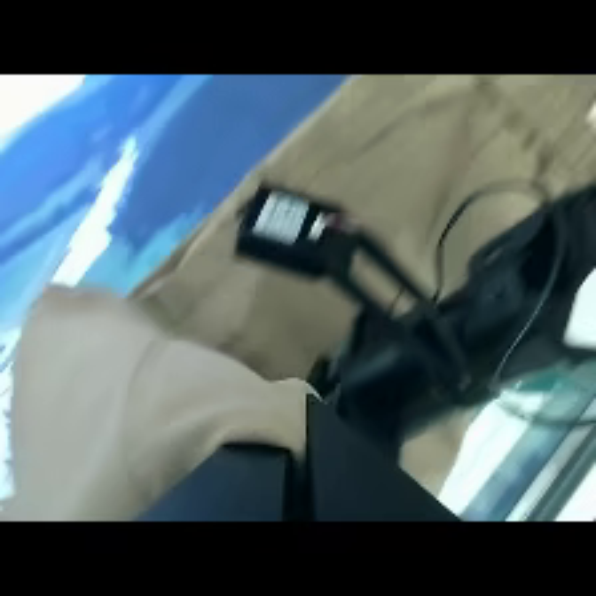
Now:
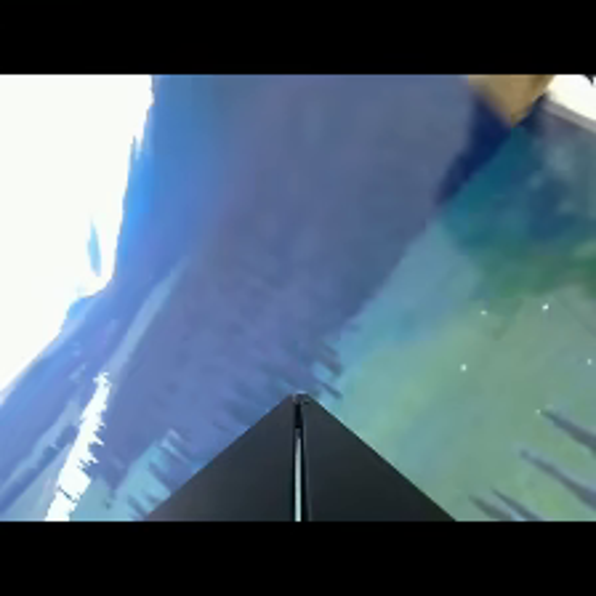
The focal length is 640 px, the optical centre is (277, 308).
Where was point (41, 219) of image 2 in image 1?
out of view
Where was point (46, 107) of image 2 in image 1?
out of view
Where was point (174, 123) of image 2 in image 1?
out of view
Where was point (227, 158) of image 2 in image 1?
out of view
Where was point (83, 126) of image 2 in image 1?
out of view
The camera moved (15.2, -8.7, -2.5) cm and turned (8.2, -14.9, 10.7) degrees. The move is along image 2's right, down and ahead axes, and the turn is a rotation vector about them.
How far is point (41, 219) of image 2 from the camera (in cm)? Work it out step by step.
In image 1: out of view, so can't triangulate
Estimated depth ~ 58.1 cm
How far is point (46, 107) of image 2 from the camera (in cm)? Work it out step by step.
In image 1: out of view, so can't triangulate
Estimated depth ~ 61.5 cm
